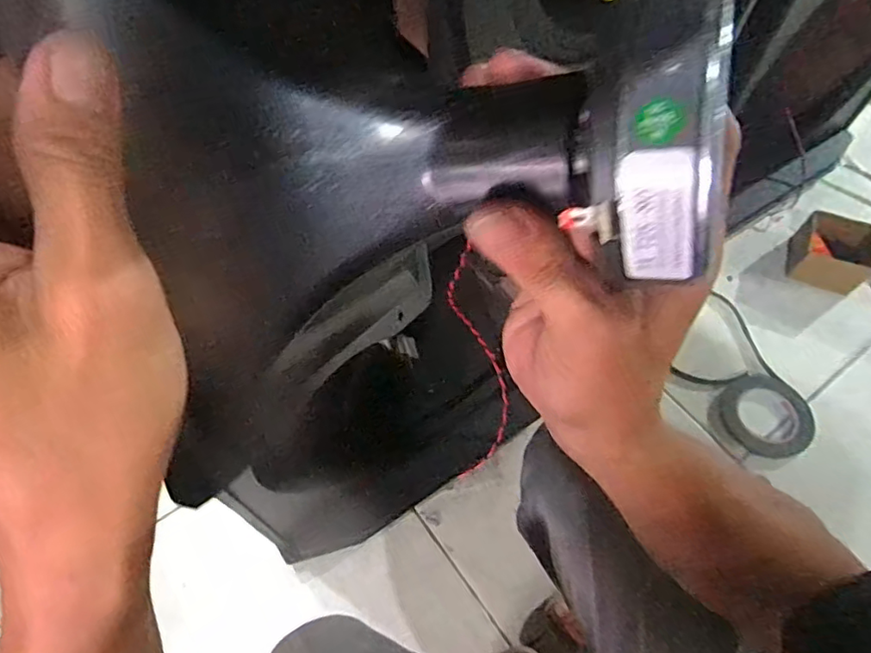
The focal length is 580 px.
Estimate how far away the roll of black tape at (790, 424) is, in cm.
85.2
